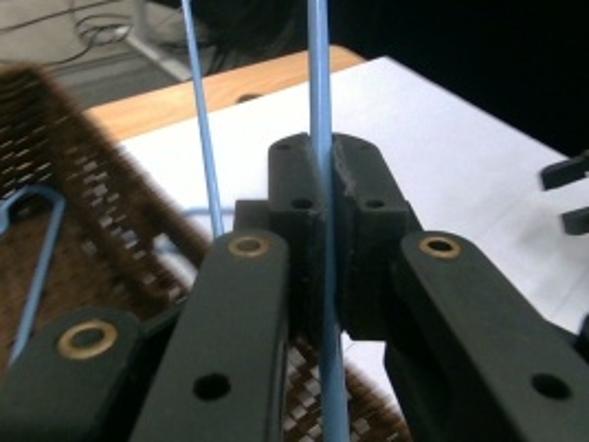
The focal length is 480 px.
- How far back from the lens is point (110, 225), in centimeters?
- The depth is 31.7cm.
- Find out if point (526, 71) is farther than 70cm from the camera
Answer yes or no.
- yes
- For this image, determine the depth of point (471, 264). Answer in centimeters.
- The camera is 7.5cm from point (471, 264).
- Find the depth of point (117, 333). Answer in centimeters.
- Roughly 6.3cm.
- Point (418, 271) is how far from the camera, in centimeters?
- It's 7.3cm away.
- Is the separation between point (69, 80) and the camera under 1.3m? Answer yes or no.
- no
